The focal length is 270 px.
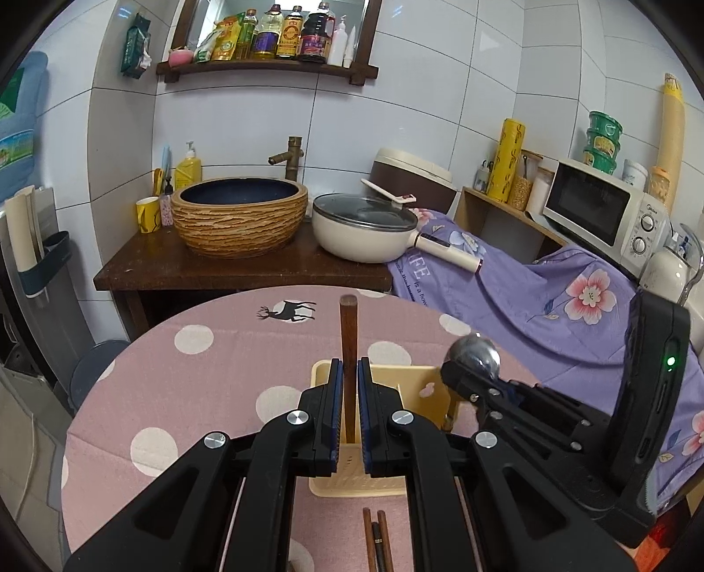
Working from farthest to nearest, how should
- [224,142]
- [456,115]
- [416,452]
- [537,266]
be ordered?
[456,115]
[224,142]
[537,266]
[416,452]

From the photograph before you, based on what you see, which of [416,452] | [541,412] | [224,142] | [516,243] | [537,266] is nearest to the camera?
[416,452]

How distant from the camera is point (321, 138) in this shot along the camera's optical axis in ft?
2.748

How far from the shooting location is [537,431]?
9.4cm

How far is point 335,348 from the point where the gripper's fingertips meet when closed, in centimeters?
29.9

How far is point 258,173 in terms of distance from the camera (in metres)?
0.853

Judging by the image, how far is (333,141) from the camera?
0.853m

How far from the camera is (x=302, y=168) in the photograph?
886mm

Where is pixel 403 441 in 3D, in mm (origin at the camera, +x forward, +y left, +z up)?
(72, -16, -44)

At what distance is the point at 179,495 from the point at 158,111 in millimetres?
1096

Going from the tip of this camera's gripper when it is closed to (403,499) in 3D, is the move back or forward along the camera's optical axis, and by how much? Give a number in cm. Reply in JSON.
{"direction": "forward", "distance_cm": 10.3}

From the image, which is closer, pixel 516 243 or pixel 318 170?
pixel 318 170

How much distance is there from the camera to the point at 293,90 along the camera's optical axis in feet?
2.326

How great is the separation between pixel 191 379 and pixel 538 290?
0.838m

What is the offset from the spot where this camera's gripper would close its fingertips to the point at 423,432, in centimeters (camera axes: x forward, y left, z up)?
(-5.9, -2.2, -0.6)

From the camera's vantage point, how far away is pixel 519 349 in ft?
1.927

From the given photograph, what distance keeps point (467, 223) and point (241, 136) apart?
1.031 metres

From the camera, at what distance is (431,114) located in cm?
85.7

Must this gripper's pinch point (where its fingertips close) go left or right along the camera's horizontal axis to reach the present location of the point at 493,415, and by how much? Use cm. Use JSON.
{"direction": "right", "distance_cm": 6.9}

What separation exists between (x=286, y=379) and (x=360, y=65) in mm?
949

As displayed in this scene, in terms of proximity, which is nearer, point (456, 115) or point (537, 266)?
point (537, 266)

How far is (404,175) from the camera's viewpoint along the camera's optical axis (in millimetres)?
753

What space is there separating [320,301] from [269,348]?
0.518 feet

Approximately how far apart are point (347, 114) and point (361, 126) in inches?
2.65

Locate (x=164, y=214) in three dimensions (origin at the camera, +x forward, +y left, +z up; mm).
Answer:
(695, 608, 265)

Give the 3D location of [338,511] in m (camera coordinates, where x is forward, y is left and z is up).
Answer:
(0.216, 0.014, -0.226)

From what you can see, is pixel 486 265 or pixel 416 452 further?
pixel 486 265
